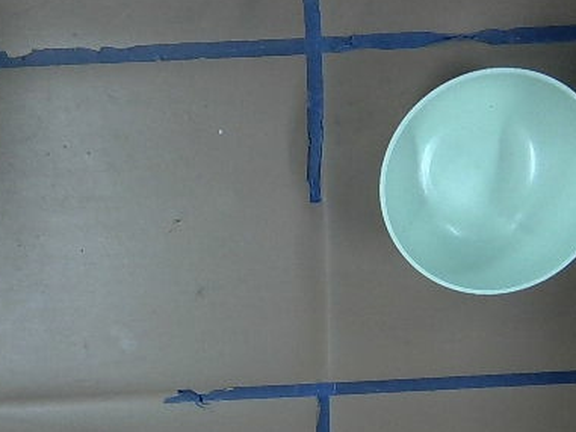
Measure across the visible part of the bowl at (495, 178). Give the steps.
Real size ≈ 13.8 cm
Opposite edges: (495, 68), (495, 293)
Size in pixels = 293 − 68 = 225 px
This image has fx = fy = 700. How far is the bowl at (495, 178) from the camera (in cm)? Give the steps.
Distance from the camera = focal length × real size / size in pixels = 700 × 13.8 / 225 = 42.9 cm
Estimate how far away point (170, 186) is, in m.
0.454
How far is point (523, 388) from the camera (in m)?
0.500
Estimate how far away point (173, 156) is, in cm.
44.9
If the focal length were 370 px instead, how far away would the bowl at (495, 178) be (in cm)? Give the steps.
Distance from the camera = focal length × real size / size in pixels = 370 × 13.8 / 225 = 22.7 cm
